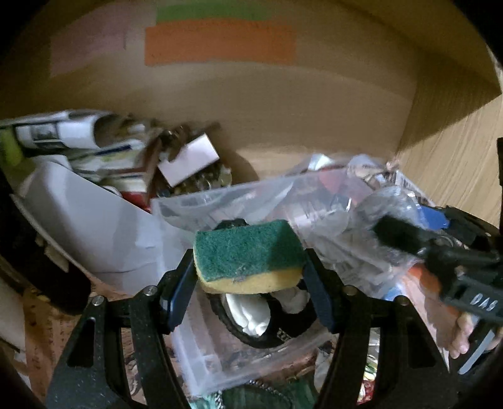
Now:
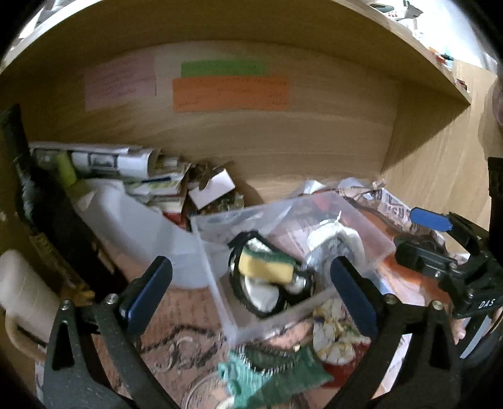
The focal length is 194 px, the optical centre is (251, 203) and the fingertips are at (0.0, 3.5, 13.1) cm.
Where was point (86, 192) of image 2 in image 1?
[29, 173]
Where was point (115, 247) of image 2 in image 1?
[65, 239]
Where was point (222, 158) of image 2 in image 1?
[205, 121]
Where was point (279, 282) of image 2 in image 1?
[272, 293]
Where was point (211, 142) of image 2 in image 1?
[192, 103]
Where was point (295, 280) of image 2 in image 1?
[294, 290]
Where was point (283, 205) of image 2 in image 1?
[281, 184]
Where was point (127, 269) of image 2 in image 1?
[84, 266]
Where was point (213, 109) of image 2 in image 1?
[195, 60]
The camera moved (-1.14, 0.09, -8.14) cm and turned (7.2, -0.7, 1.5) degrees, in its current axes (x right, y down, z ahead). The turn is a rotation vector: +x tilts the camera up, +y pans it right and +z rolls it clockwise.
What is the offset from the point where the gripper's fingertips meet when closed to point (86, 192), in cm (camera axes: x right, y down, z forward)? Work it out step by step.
Same point in image 1: (29, 173)
Lens distortion: too large to triangulate
Estimated depth ≈ 17.4 cm
Right of the camera ≈ -20.3 cm
Down from the camera ≈ -1.3 cm
From the fingertips = (right, down, depth) - fingertips = (-20.3, -1.3, 17.4) - (0.0, 3.5, 13.1) = (-20.3, -4.8, 4.3) cm
If I closed now, would that point be between the fingertips? no
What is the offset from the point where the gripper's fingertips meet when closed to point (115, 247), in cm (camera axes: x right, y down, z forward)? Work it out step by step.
Same point in image 1: (65, 239)
Lens distortion: too large to triangulate
Estimated depth ≈ 18.2 cm
Right of the camera ≈ -16.0 cm
Down from the camera ≈ 5.1 cm
From the fingertips = (right, down, depth) - fingertips = (-16.0, 5.1, 18.2) - (0.0, 3.5, 13.1) = (-16.0, 1.6, 5.1) cm
If I closed now, would that point be between the fingertips? no
